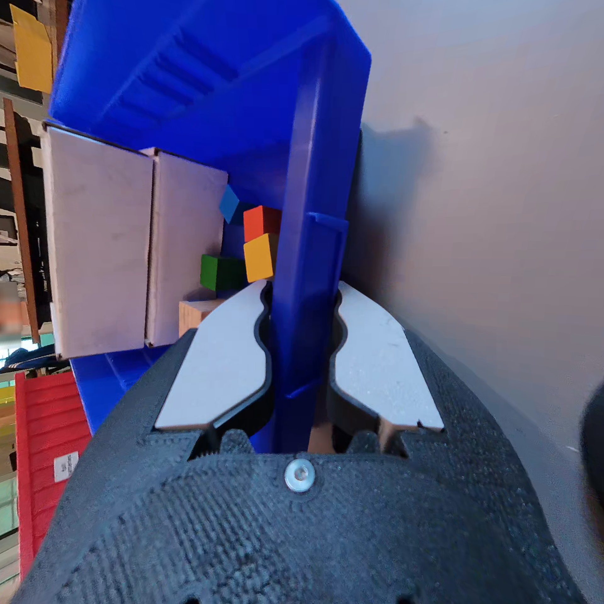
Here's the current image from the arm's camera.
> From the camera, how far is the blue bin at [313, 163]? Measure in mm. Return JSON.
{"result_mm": 90}
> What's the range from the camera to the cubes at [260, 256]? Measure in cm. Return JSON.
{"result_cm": 14.2}
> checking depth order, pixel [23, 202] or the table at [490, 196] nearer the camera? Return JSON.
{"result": "table at [490, 196]"}
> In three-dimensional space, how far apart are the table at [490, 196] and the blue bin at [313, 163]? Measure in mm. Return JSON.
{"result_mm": 69}
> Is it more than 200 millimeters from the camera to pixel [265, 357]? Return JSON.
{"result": false}
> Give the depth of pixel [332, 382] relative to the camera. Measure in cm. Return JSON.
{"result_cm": 7.3}
